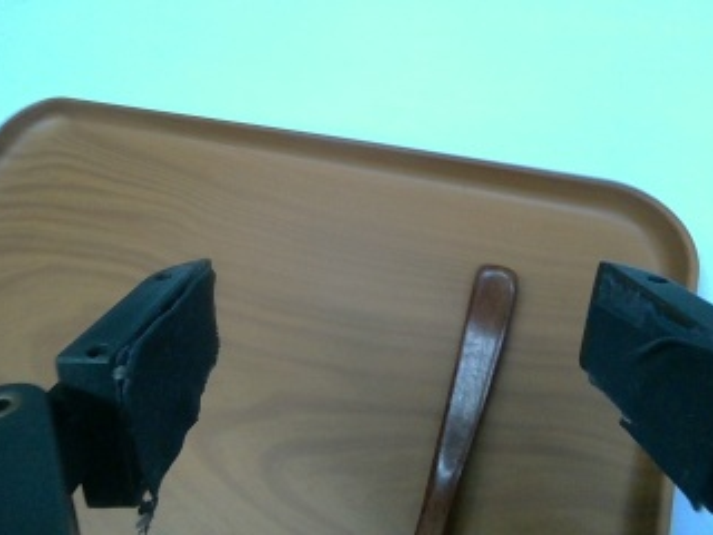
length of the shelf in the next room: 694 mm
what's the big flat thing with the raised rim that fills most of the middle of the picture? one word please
tray
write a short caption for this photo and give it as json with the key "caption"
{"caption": "a dark wooden utensil on a brown wood-grain tray between two black gripper fingers"}
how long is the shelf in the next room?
the shelf in the next room is 694 mm long.
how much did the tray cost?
the photo doesn't show a price, so i can't tell what it cost.
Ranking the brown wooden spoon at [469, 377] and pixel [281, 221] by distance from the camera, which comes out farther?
Pixel [281, 221]
